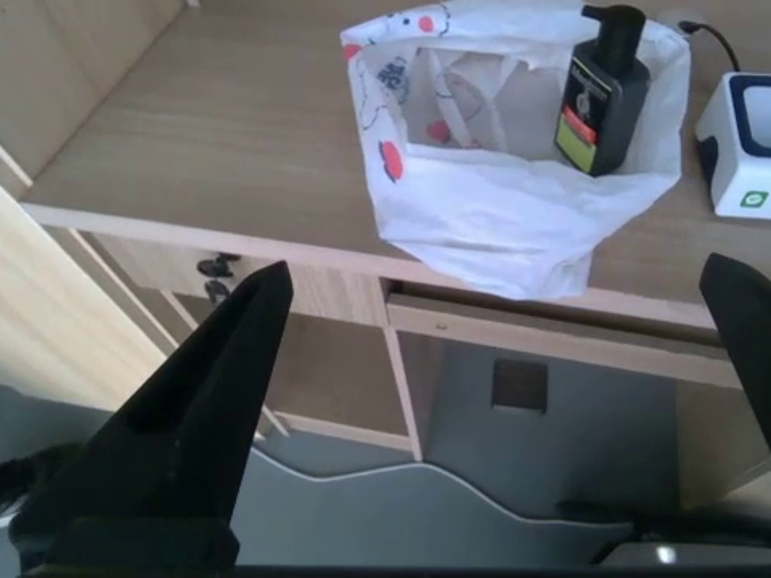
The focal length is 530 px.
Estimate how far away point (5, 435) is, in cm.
114.9
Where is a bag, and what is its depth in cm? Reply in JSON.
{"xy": [489, 209], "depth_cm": 35.5}
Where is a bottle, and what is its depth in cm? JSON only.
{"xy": [607, 81], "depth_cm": 40.0}
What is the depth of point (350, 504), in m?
1.013
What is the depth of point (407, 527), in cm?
99.1
